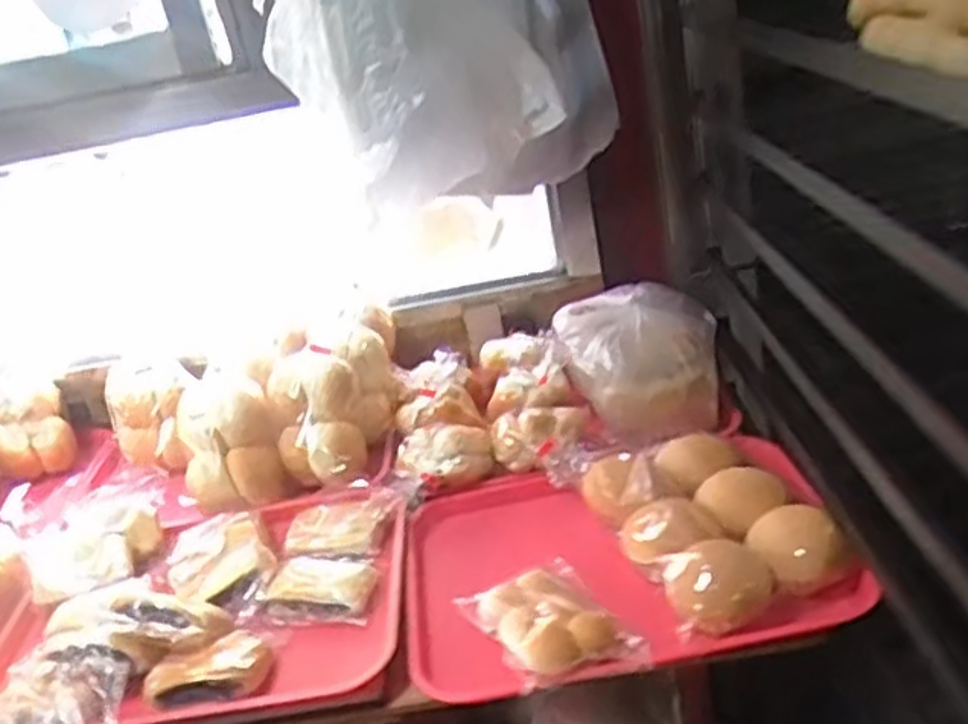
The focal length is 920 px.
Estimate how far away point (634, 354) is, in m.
1.04
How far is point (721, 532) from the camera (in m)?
0.88
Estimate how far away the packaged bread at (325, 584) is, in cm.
90.7
